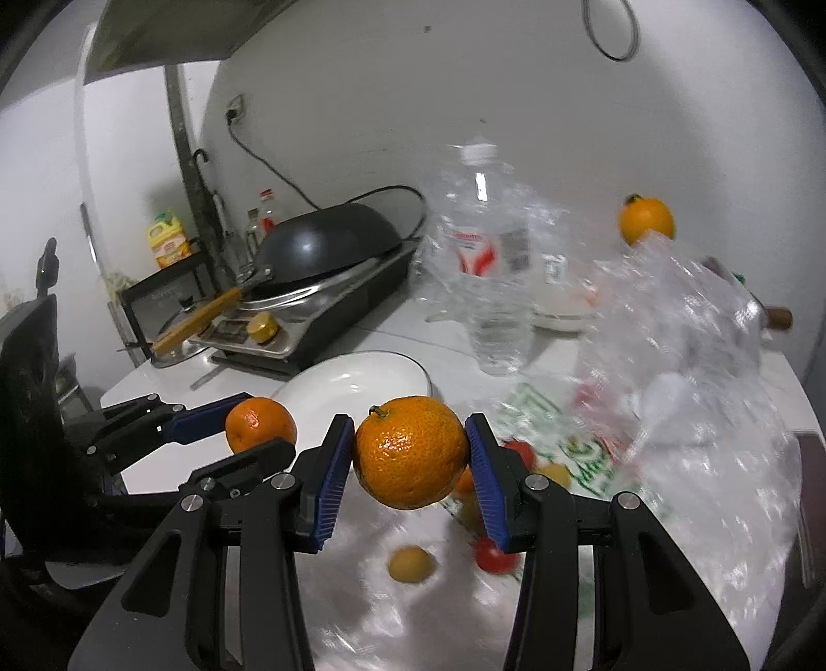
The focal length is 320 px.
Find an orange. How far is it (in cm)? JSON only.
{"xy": [411, 443], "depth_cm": 9.5}
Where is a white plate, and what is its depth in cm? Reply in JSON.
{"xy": [348, 383], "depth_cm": 34.9}
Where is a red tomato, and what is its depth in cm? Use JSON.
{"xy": [491, 560], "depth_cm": 14.1}
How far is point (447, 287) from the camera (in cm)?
40.7
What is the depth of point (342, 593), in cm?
15.0
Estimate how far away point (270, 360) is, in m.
0.424
